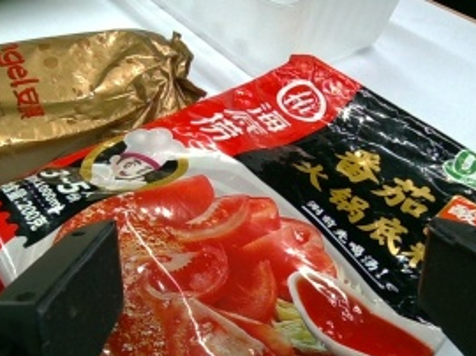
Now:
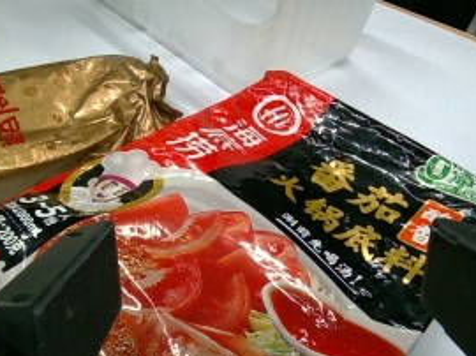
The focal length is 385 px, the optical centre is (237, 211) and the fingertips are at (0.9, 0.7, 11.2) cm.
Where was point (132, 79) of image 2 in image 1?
[155, 55]
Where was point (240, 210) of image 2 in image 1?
[266, 196]
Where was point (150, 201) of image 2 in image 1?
[175, 182]
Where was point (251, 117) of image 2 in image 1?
[275, 101]
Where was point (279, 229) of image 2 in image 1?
[305, 217]
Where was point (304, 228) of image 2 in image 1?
[329, 217]
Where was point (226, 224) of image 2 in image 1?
[252, 210]
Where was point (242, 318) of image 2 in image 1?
[269, 306]
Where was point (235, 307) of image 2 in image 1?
[262, 295]
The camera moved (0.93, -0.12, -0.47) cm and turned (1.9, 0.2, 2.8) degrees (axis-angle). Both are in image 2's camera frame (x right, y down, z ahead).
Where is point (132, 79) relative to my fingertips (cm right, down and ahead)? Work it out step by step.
Same point in image 1: (155, 55)
Lens distortion: small
Without the rotation = (155, 55) rotated by (-1.9, -0.2, -2.8) degrees = (148, 74)
Disparity in x = 148 - 132 = 16 px
Pixels from centre = 148 - 237 = -89 px
Depth = (focal length * move right - pixels from centre * move ahead) / disparity = (385 * 0.93 - (-89) * (-0.47)) / 16 = (358.05 - 41.83) / 16 = 316.22 / 16 = 19.8 cm
Right of the camera = (x - centre x) * depth / focal length = (132 - 237) * 19.8 / 385 = -5.4 cm
Down from the camera = (y - centre y) * depth / focal length = (79 - 211) * 19.8 / 385 = -6.8 cm
Offset = (right, down, depth) - fingertips = (-5.4, -6.8, 19.8) - (0.9, 0.7, 11.2) = (-6.3, -7.5, 8.6) cm
Would closing now pinch that exact spot? no
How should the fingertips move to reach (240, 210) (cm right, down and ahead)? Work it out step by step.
Same point in image 1: (266, 196)
Lens distortion: small
Without the rotation = (266, 196) rotated by (-1.9, -0.2, -2.8) degrees = (264, 207)
Disparity in x = 264 - 240 = 24 px
Pixels from centre = 264 - 237 = 27 px
Depth = (focal length * move right - pixels from centre * move ahead) / disparity = (385 * 0.93 - 27 * (-0.47)) / 24 = (358.05 - (-12.69)) / 24 = 370.74 / 24 = 15.4 cm
Right of the camera = (x - centre x) * depth / focal length = (240 - 237) * 15.4 / 385 = 0.1 cm
Down from the camera = (y - centre y) * depth / focal length = (210 - 211) * 15.4 / 385 = 0.0 cm
Offset = (right, down, depth) - fingertips = (0.1, 0.0, 15.4) - (0.9, 0.7, 11.2) = (-0.8, -0.7, 4.2) cm
Would closing now pinch that exact spot? no
